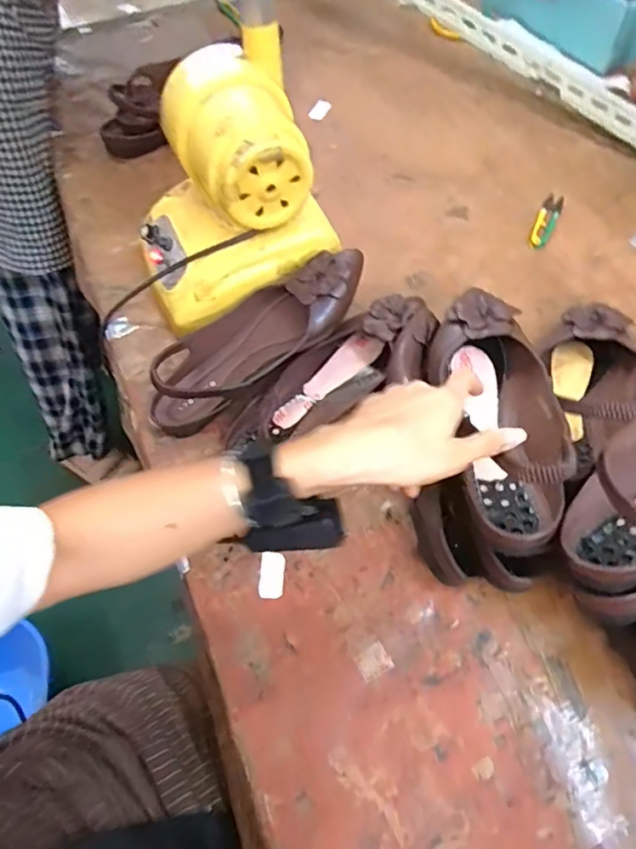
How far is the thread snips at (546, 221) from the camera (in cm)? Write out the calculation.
Edges: (556, 196), (535, 249)
True size across the view ≈ 7.3 cm
Apparent size = √((556 − 535)² + (249 − 196)²) = 57 px
Focal length ≈ 540 px
Distance from the camera = focal length × true size ÷ apparent size = 540 × 7.3 ÷ 57 = 69.2 cm
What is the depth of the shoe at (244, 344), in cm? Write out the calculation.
Edges: (150, 416), (364, 257)
True size across the view ≈ 27.9 cm
Apparent size = √((364 − 150)² + (416 − 257)²) = 267 px
Distance from the camera = focal length × true size ÷ apparent size = 540 × 27.9 ÷ 267 = 56.4 cm
